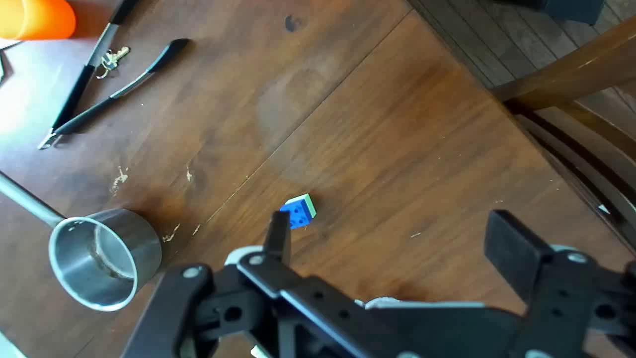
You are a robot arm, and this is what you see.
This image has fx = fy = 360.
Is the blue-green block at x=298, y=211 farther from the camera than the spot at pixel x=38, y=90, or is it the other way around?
I'd go with the spot at pixel x=38, y=90.
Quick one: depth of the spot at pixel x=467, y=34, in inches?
Close to 44.9 in.
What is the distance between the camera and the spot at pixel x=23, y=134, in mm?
623 mm or so.
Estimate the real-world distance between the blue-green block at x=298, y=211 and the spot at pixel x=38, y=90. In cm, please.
approx 47.7 cm
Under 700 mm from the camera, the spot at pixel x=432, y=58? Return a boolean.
true
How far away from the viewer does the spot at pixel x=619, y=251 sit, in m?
Around 0.443 m.
